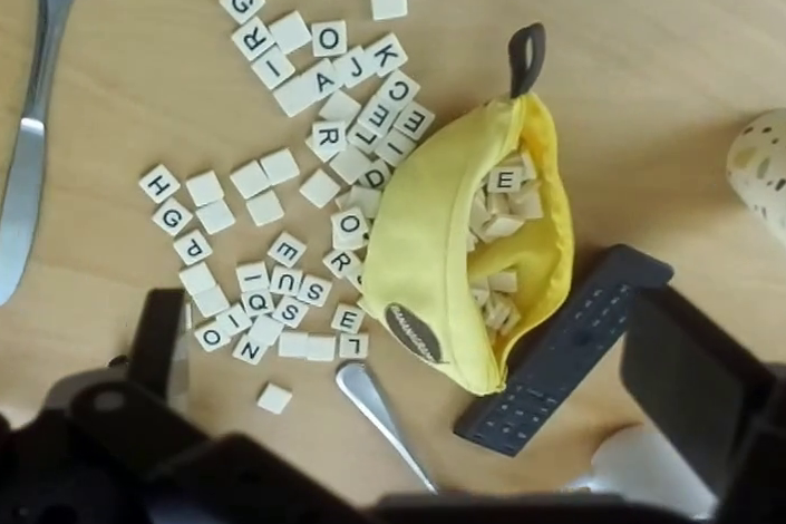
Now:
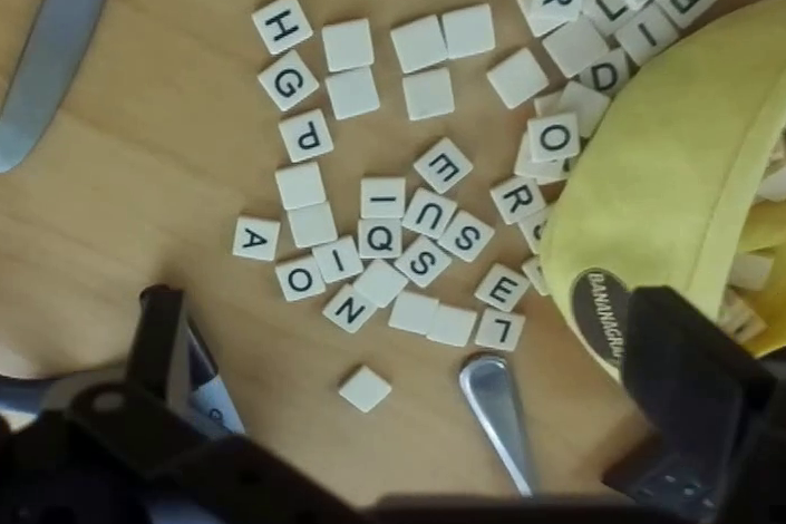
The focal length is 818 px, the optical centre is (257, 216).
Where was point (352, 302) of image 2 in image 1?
[250, 345]
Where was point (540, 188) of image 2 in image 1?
[354, 253]
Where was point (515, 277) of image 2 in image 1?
[354, 310]
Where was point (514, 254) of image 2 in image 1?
[350, 296]
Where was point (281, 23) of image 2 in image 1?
[158, 184]
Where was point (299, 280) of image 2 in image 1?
[211, 337]
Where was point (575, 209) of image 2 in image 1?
[374, 265]
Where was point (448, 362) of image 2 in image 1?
[326, 372]
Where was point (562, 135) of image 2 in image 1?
[354, 221]
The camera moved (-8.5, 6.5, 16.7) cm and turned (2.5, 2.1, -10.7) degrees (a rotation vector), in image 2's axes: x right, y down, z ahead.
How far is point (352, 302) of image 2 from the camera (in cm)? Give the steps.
Same point in image 1: (250, 345)
Lens distortion: small
Without the rotation = (250, 345) rotated by (-2.5, -2.1, 10.7) degrees = (193, 375)
Disparity in x = 193 − 352 = -159 px
Pixels from centre = 193 − 257 = -64 px
Depth = (focal length × move right − pixels from centre × move ahead) / disparity = (818 × (-8.5) − (-64) × 16.7) / (-159) = (-6953 − (-1068.8)) / (-159) = -5884.2 / (-159) = 37.0 cm
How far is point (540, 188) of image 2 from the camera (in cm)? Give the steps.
Same point in image 1: (354, 253)
Lens distortion: small
Without the rotation = (354, 253) rotated by (-2.5, -2.1, 10.7) degrees = (312, 303)
Disparity in x = 312 − 540 = -228 px
Pixels from centre = 312 − 257 = 55 px
Depth = (focal length × move right − pixels from centre × move ahead) / disparity = (818 × (-8.5) − 55 × 16.7) / (-228) = (-6953 − 918.5) / (-228) = -7871.5 / (-228) = 34.5 cm
